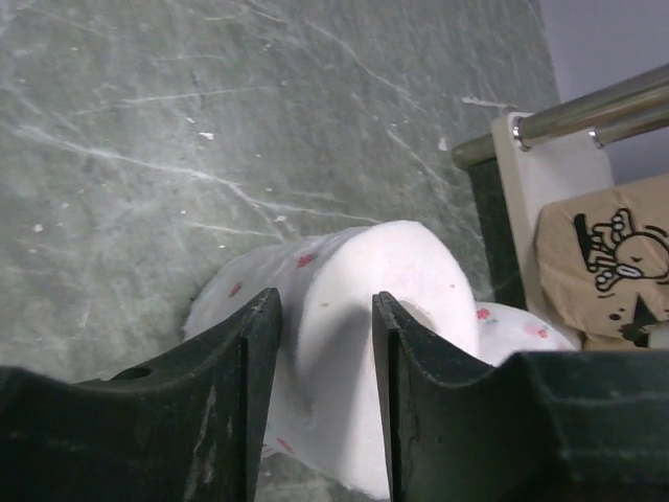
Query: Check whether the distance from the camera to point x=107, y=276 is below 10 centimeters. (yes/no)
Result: no
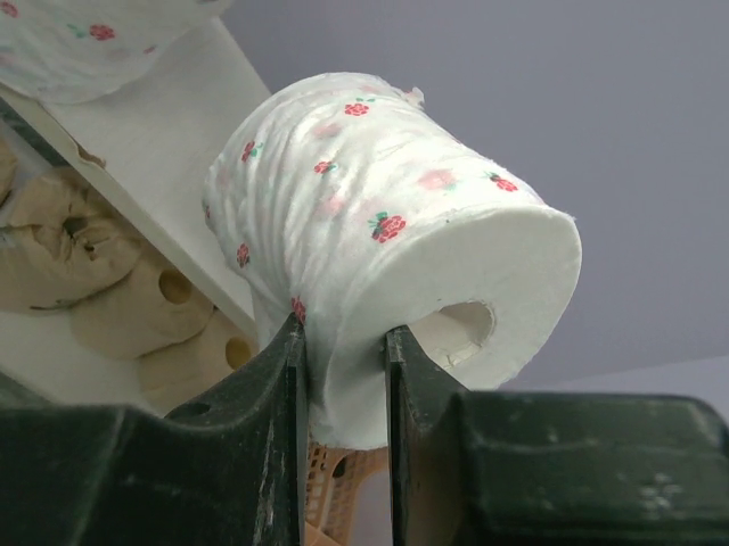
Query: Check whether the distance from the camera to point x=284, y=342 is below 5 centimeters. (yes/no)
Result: no
